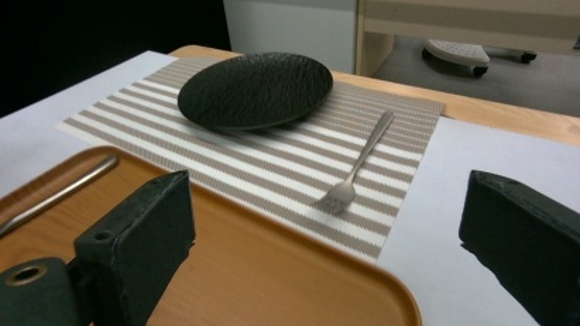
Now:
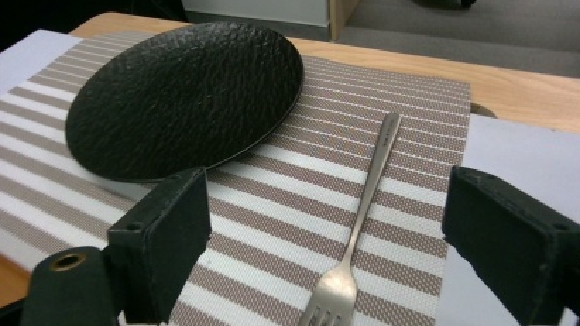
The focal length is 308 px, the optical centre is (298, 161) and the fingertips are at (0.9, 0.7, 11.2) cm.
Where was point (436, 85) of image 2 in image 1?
[421, 102]
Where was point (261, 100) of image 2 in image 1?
[303, 97]
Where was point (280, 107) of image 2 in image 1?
[316, 101]
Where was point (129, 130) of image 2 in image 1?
[216, 108]
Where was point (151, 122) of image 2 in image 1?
[230, 104]
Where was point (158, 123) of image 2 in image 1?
[235, 106]
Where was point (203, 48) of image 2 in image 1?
[265, 67]
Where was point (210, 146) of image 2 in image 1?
[270, 117]
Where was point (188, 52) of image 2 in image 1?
[254, 69]
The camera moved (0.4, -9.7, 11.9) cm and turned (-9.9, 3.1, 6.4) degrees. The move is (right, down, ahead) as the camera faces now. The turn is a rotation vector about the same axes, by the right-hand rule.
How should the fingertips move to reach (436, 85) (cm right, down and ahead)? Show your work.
Match in image 1: (421, 102)
Lens distortion: small
Without the rotation = (421, 102) rotated by (9.9, -3.1, -6.4) degrees = (397, 33)
Disparity in y = 33 - 85 = -52 px
Pixels from centre = 33 - 161 = -128 px
Depth = (focal length · move down - pixels from centre · move ahead) / disparity = (308 · (-9.7) - (-128) · 11.9) / (-52) = (-2987.6 - (-1523.2)) / (-52) = -1464.4 / (-52) = 28.2 cm
Right of the camera ≈ 12.8 cm
Down from the camera ≈ -7.1 cm
Offset = (right, down, depth) - fingertips = (12.8, -7.1, 28.2) - (0.9, 0.7, 11.2) = (11.9, -7.8, 17.0) cm
Between the fingers? no
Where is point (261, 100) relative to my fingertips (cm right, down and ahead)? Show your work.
Match in image 1: (303, 97)
Lens distortion: small
Without the rotation = (303, 97) rotated by (9.9, -3.1, -6.4) degrees = (275, 40)
Disparity in y = 40 - 100 = -60 px
Pixels from centre = 40 - 161 = -121 px
Depth = (focal length · move down - pixels from centre · move ahead) / disparity = (308 · (-9.7) - (-121) · 11.9) / (-60) = (-2987.6 - (-1439.9)) / (-60) = -1547.7 / (-60) = 25.8 cm
Right of the camera = (x - centre x) · depth / focal length = (261 - 298) · 25.8 / 308 = -3.1 cm
Down from the camera = (y - centre y) · depth / focal length = (100 - 161) · 25.8 / 308 = -5.1 cm
Offset = (right, down, depth) - fingertips = (-3.1, -5.1, 25.8) - (0.9, 0.7, 11.2) = (-4.0, -5.8, 14.6) cm
Between the fingers? no
